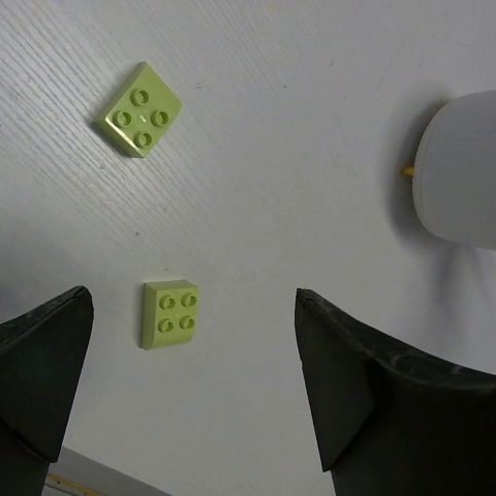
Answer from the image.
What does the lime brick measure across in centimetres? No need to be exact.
around 4cm
